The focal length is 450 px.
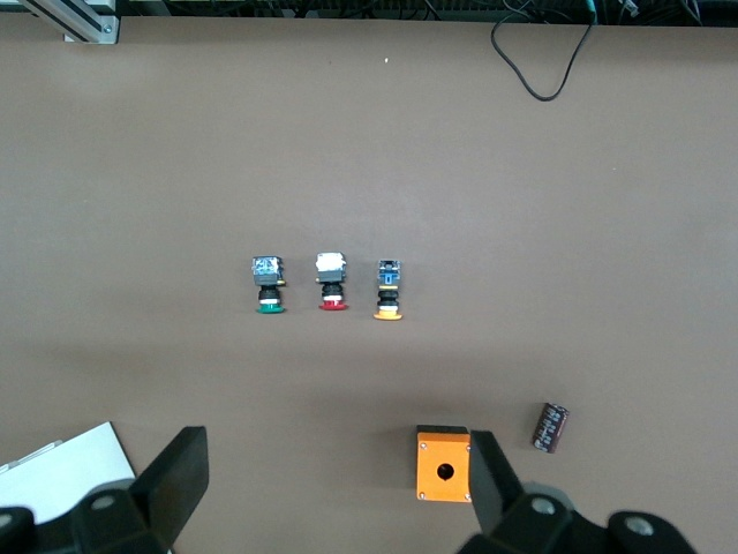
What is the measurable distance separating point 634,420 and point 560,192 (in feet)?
1.098

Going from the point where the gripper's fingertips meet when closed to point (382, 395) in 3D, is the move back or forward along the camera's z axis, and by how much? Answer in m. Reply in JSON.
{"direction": "forward", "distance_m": 0.475}

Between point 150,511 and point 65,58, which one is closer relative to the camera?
point 150,511

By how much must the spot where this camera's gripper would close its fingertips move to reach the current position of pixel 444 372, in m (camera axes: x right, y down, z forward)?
(0.114, 0.072, 0.468)

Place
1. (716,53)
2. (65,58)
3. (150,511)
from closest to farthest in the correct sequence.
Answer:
(150,511) < (716,53) < (65,58)

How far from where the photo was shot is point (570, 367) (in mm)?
621

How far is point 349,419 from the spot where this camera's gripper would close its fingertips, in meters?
0.500

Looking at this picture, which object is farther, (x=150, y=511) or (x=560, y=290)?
(x=560, y=290)

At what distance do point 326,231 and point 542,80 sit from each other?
0.366m

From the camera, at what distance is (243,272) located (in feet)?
2.125

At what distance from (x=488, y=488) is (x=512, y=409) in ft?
1.790

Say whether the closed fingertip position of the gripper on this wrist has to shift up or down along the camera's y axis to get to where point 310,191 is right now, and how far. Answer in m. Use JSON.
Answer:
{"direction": "up", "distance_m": 0.185}

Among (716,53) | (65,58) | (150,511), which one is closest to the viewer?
(150,511)

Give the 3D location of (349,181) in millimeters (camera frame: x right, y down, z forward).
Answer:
(-31, -138, 635)

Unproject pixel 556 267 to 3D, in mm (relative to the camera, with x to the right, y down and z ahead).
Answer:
(256, -16, 619)

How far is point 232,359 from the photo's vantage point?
65.2cm

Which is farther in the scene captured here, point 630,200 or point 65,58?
point 65,58

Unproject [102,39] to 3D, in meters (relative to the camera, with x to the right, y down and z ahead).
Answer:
(-0.395, -0.349, 0.646)

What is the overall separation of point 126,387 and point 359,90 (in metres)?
0.554

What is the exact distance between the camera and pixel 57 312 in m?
0.667

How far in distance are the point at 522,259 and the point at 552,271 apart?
0.147 ft

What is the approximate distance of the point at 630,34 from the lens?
1.988ft

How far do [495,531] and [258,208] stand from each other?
0.601 m

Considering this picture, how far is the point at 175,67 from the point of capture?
647mm

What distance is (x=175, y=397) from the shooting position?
0.659 meters

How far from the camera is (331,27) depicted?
632 mm

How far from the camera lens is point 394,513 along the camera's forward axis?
0.641 m
